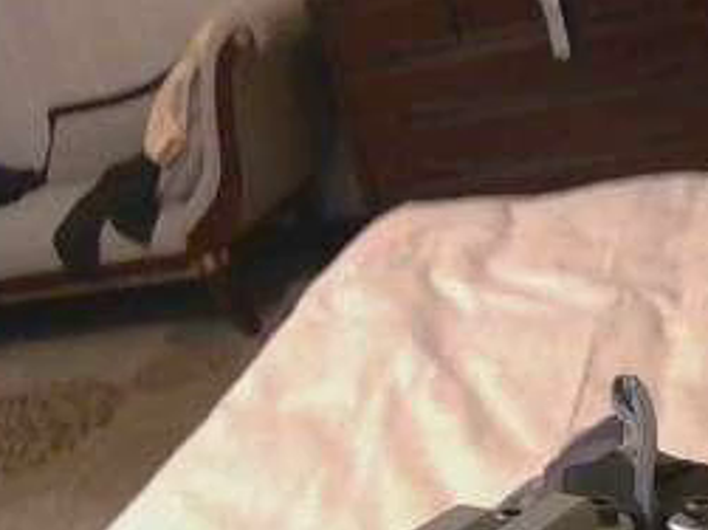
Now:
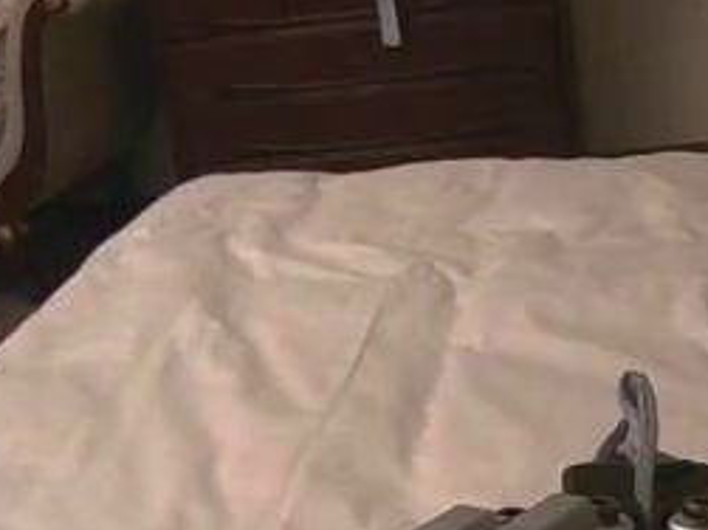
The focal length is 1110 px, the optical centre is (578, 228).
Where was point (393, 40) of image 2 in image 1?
[563, 54]
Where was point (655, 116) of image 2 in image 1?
out of view
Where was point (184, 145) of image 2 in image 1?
[366, 168]
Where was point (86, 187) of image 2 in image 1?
[278, 214]
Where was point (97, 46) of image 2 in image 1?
[282, 80]
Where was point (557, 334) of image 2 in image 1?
out of view
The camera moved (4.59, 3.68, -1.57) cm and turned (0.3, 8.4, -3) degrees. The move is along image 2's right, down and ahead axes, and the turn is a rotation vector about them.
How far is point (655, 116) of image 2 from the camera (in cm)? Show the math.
Match in image 1: out of view, so can't triangulate
Estimated depth ≈ 359.6 cm
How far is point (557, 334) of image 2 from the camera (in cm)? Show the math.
Match in image 1: out of view, so can't triangulate
Estimated depth ≈ 105.2 cm
